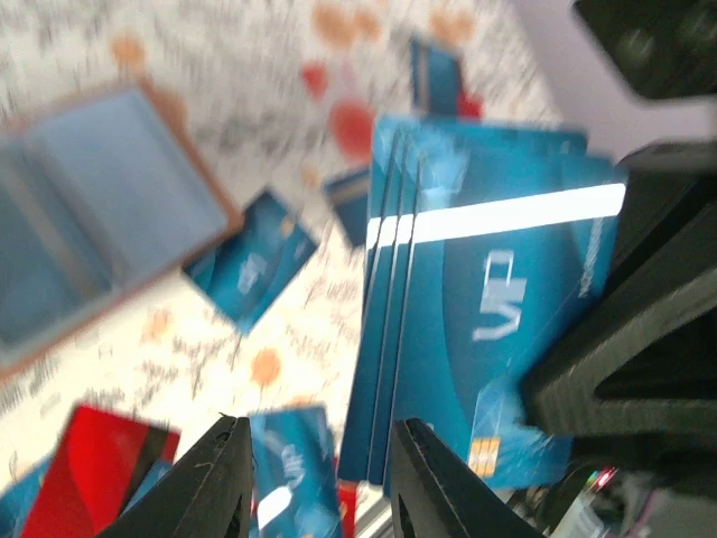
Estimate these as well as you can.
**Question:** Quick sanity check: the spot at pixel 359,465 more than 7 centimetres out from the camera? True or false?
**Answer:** True

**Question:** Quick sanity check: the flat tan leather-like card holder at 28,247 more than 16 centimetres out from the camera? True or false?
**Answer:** True

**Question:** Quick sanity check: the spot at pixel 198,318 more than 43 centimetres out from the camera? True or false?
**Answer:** False

